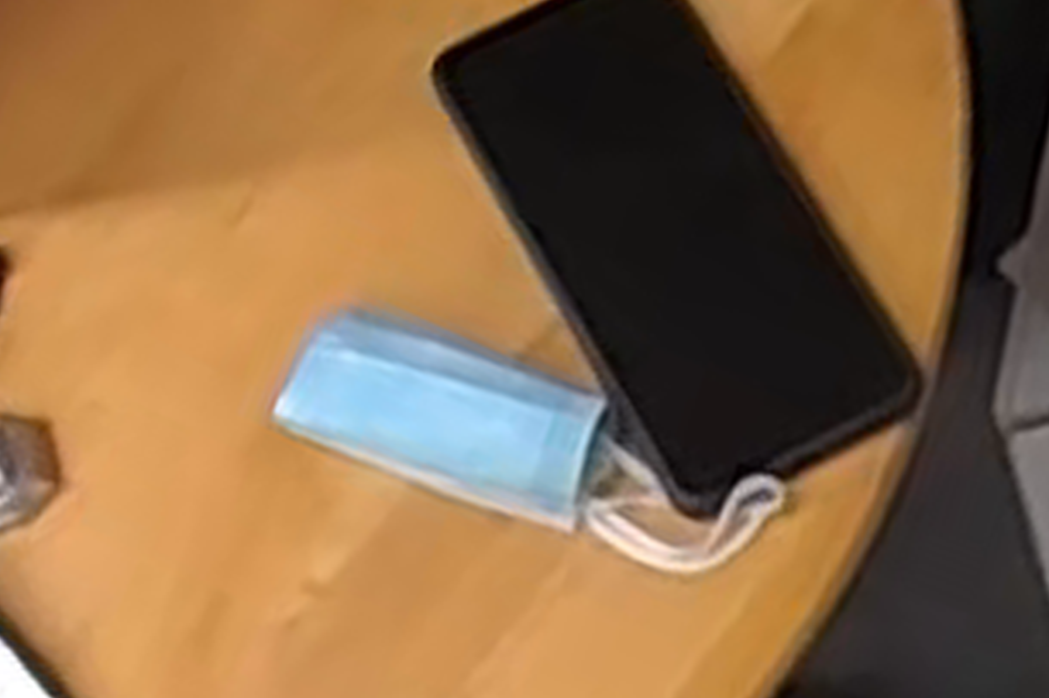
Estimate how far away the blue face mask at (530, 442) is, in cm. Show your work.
Edges: (298, 352), (762, 533)
True size ≈ 13.8 cm
Apparent size = √((762 − 298)² + (533 − 352)²) = 498 px
Focal length ≈ 2550 px
Depth = focal length × true size ÷ apparent size = 2550 × 13.8 ÷ 498 = 70.7 cm
